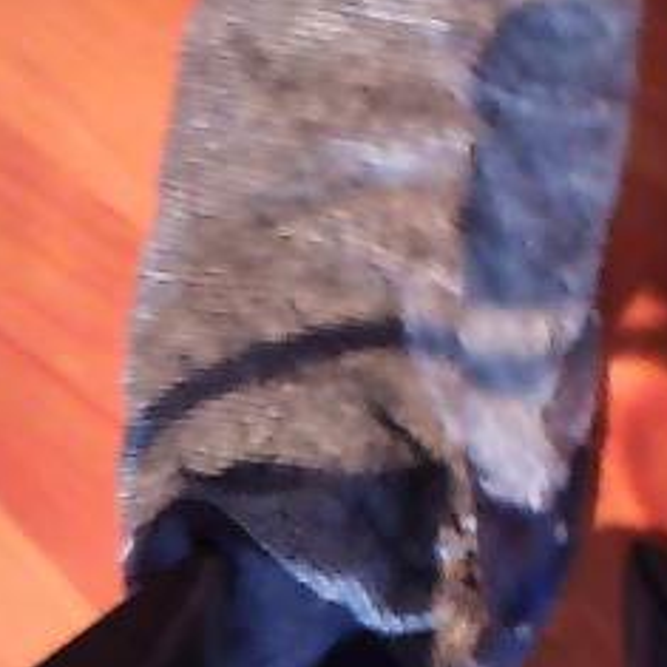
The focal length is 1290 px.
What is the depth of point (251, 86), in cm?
13.2
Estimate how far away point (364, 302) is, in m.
0.116
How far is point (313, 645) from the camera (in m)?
0.122
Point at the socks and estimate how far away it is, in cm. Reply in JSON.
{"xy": [390, 282], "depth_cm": 11.6}
